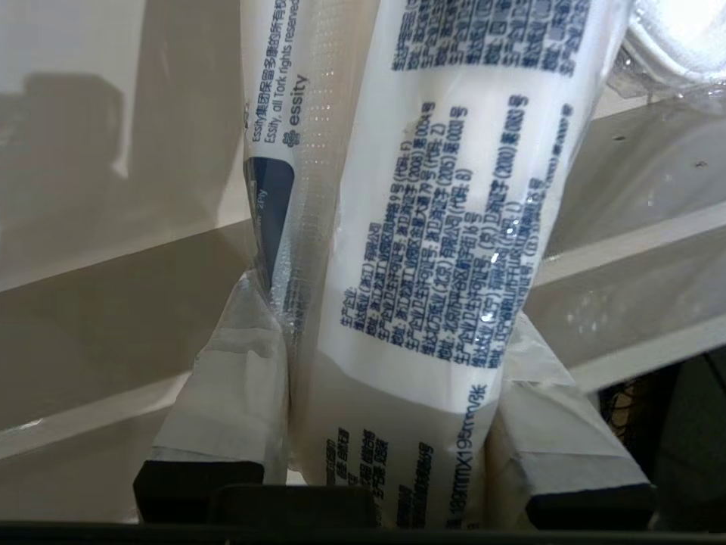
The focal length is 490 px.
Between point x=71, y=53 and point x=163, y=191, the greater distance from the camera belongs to point x=163, y=191.
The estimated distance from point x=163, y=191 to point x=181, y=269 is 58 millimeters.
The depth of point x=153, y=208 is 335 millimeters.
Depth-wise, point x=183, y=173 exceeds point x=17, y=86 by 57 millimeters.
